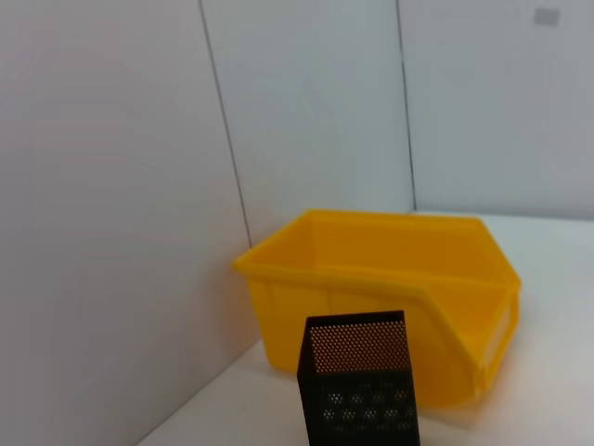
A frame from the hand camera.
Camera-to-pixel (143, 347) range? Answer in meters. No need to be exact. Reply in plain English.
From where the picture was taken, pixel (143, 347) is about 0.47 meters away.
Now find how far pixel (520, 248) is from pixel (25, 297). Answer in meters. No need to be exact. Reply in plain English.
The vector from pixel (25, 297) to pixel (520, 248) has a length of 0.57 meters.
How far does the camera sit from pixel (520, 248)? Answer in meters. No need to be exact. Reply in plain English.
Pixel (520, 248) has a depth from the camera of 0.71 meters.
Checking: how far is pixel (534, 32) from pixel (362, 347)? Answer in meters. No need to be exact. Reply in plain English.
The estimated distance from pixel (362, 347) to pixel (534, 32) is 0.53 meters.
Is it the case that pixel (25, 297) lies farther from the camera than pixel (534, 32)?
No.
